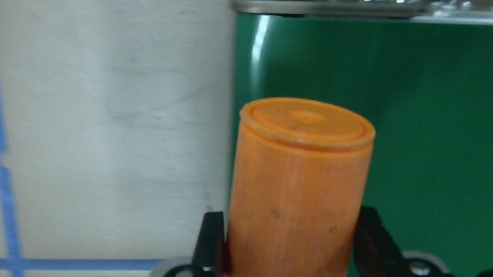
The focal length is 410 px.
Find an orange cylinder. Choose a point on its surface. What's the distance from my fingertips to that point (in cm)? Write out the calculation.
Where the fingertips would meet: pixel (287, 232), depth: about 16.0 cm
Orange cylinder: pixel (303, 149), depth: about 12.3 cm
Ahead = object depth - fingertip depth = 12.3 - 16.0 = -3.7 cm
Right of the fingertips: about 0.2 cm
Down from the fingertips: about -3.8 cm
Total distance = sqrt(ahead^2 + right^2 + down^2) = sqrt((-3.7)^2 + 0.2^2 + (-3.8)^2) = 5.3 cm
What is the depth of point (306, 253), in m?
0.127
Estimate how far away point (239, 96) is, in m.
0.188
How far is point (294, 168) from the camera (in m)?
0.124
